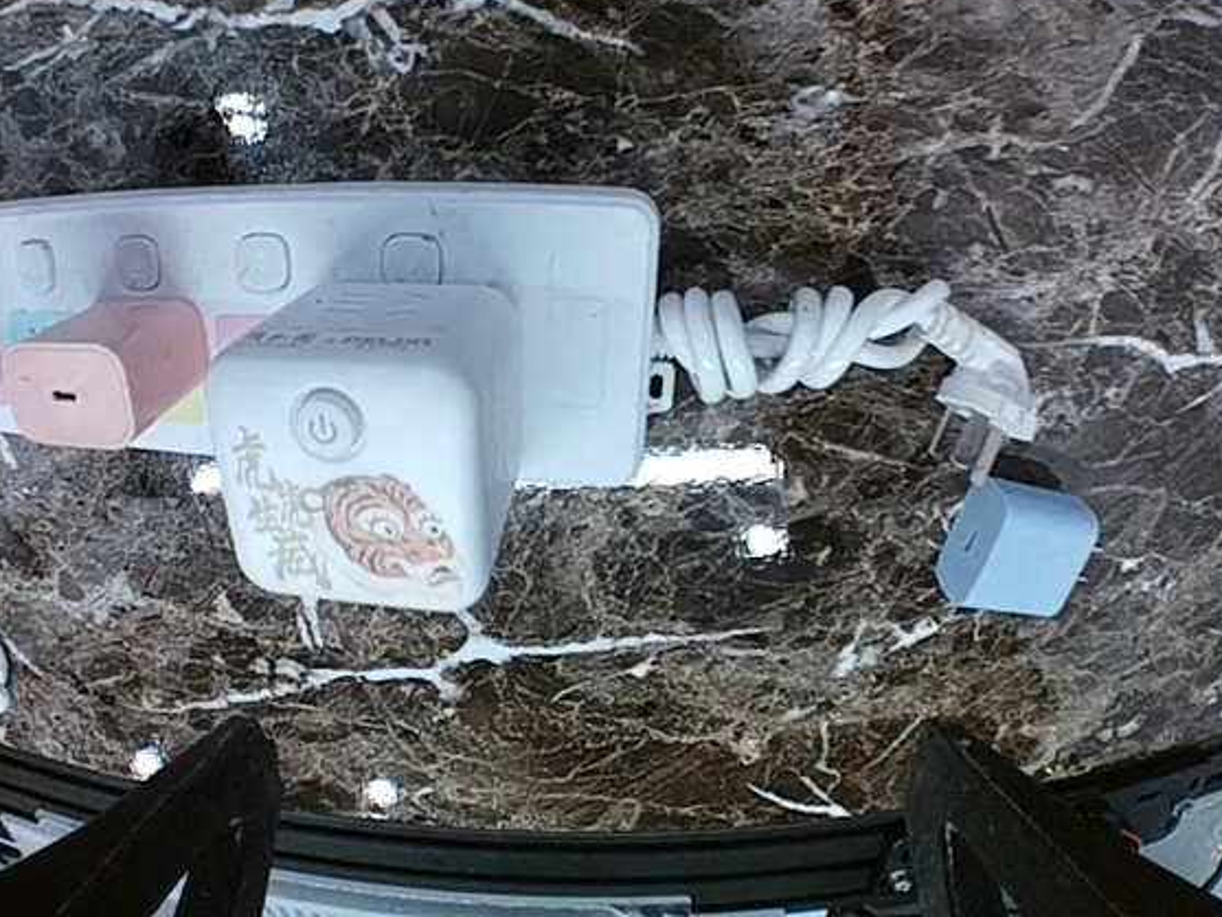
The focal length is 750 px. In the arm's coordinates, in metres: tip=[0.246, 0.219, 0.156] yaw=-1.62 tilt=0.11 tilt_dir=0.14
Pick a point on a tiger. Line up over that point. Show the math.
Tiger: at (387, 531)
Where the gripper would land: (606, 452)
Offset right in the image ≈ -0.041 m
Offset up in the image ≈ 0.008 m (as if seen from straight overhead; perspective puts the point's pixel below the landing spot)
Image right, in the arm's axes = (cos(yaw), sin(yaw)) = (cos(-1.62), sin(-1.62)) = (-0.049, -0.999)
Image up, in the arm's axes = (-sin(yaw), cos(yaw)) = (0.999, -0.049)
Move = offset right * image right + offset up * image up = -0.041 * (-0.049, -0.999) + 0.008 * (0.999, -0.049) = (0.010, 0.041) m
New position = tip + move = (0.246, 0.219) + (0.010, 0.041) = (0.256, 0.260) m
Distance to move = sqrt(0.010^2 + 0.041^2) = 0.042 m
Lined up to begin with (within 0.02 m)? 0.042 >= 0.02, so no
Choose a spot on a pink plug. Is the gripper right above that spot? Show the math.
Pink plug: at (95, 378)
Where the gripper would land: (606, 452)
Offset right in the image ≈ -0.120 m
Offset up in the image ≈ 0.034 m
Image right, in the arm's axes = (cos(yaw), sin(yaw)) = (cos(-1.62), sin(-1.62)) = (-0.049, -0.999)
Image up, in the arm's axes = (-sin(yaw), cos(yaw)) = (0.999, -0.049)
Move = offset right * image right + offset up * image up = -0.120 * (-0.049, -0.999) + 0.034 * (0.999, -0.049) = (0.040, 0.118) m
New position = tip + move = (0.246, 0.219) + (0.040, 0.118) = (0.286, 0.337) m
Distance to move = sqrt(0.040^2 + 0.118^2) = 0.125 m
Lined up (within 0.02 m)? 0.125 >= 0.02, so no
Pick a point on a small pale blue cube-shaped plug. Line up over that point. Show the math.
Small pale blue cube-shaped plug: at (1021, 542)
Where the gripper would land: (606, 452)
Offset right in the image ≈ 0.132 m
Offset up in the image ≈ -0.035 m
Image right, in the arm's axes = (cos(yaw), sin(yaw)) = (cos(-1.62), sin(-1.62)) = (-0.049, -0.999)
Image up, in the arm's axes = (-sin(yaw), cos(yaw)) = (0.999, -0.049)
Move = offset right * image right + offset up * image up = 0.132 * (-0.049, -0.999) + (-0.035) * (0.999, -0.049) = (-0.041, -0.130) m
New position = tip + move = (0.246, 0.219) + (-0.041, -0.130) = (0.205, 0.089) m
Distance to move = sqrt((-0.041)^2 + (-0.130)^2) = 0.136 m
Lined up to begin with (within 0.02 m)? 0.136 >= 0.02, so no
